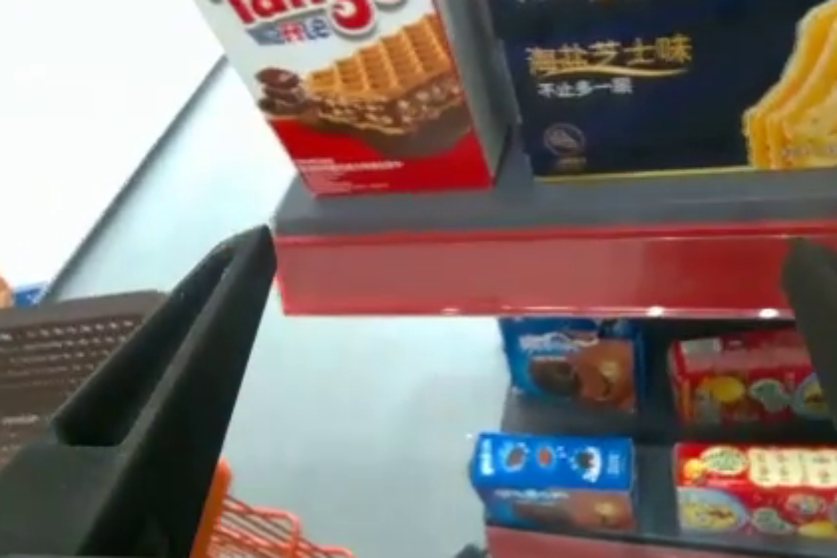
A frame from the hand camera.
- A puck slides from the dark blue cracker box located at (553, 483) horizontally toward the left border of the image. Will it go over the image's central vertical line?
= yes
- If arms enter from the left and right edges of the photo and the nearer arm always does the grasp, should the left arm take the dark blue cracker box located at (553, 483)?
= no
